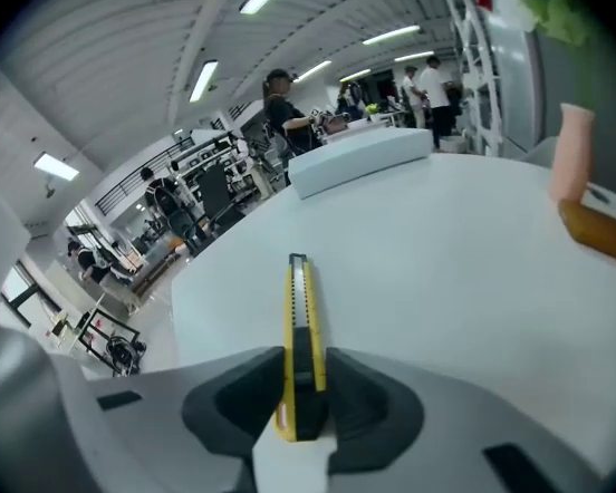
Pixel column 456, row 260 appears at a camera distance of 11.9 cm.
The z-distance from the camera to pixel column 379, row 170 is 34.0 cm.
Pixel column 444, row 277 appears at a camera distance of 11.4 cm.
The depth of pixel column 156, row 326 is 159.7 cm.
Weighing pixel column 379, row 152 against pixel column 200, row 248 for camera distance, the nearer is pixel column 379, row 152.
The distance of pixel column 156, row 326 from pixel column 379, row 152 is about 274.2 cm.
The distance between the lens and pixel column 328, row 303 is 14.1 cm.
